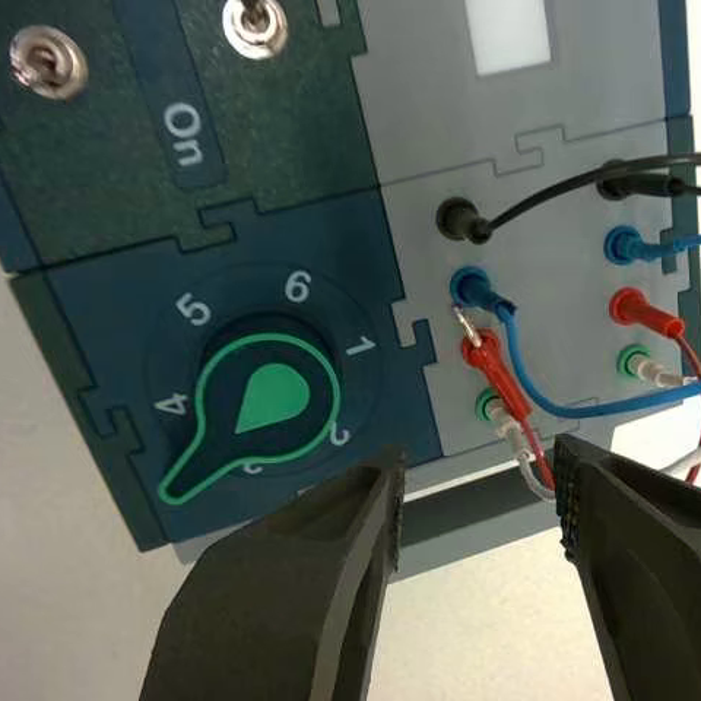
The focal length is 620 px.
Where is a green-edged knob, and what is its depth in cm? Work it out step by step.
Position in the image: (267, 403)
Opposite edges: (215, 349), (262, 471)
Span in pixels = sqrt((262 - 215)^2 + (471 - 349)^2) = 131 px
Real span ≈ 4.1 cm
Distance = focal length * real span / span in pixels = 620 * 4.1 / 131 = 19.4 cm
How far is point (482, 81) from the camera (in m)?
0.193
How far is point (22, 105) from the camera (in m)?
0.165
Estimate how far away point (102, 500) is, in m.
0.293
